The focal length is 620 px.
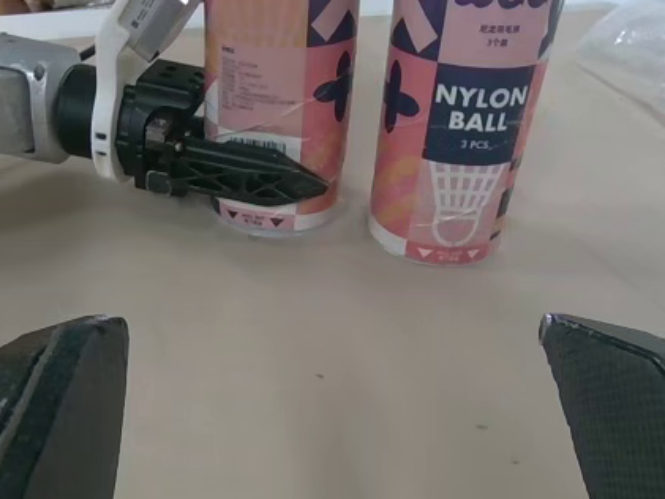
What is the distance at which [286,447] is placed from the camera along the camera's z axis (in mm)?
201

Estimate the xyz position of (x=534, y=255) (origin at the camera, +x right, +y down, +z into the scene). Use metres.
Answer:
(0.099, 0.003, 0.316)

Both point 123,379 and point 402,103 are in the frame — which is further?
point 402,103

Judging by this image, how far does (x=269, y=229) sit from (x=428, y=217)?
0.08m

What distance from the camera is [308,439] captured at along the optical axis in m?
0.20

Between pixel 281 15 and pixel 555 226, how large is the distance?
0.595 feet

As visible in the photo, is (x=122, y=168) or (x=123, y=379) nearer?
(x=123, y=379)

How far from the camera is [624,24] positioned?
1.756 ft

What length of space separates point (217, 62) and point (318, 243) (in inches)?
3.84

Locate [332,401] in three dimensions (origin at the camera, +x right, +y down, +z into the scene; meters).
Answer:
(0.000, 0.055, 0.220)

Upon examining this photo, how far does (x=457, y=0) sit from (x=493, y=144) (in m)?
0.06

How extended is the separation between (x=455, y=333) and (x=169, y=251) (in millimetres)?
136

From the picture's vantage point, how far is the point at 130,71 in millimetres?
289

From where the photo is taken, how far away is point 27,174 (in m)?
0.34

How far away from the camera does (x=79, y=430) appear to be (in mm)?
69

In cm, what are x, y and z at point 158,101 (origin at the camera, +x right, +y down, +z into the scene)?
(-8.2, -7.0, 28.9)

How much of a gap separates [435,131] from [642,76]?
313mm

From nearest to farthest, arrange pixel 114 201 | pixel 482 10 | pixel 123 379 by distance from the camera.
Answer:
pixel 123 379 < pixel 482 10 < pixel 114 201

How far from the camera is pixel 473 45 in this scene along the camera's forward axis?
0.786 ft

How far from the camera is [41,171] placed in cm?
34.4

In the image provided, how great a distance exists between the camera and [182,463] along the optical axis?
19.0 centimetres

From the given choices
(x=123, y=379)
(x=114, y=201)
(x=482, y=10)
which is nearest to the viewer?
(x=123, y=379)

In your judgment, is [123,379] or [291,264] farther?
[291,264]
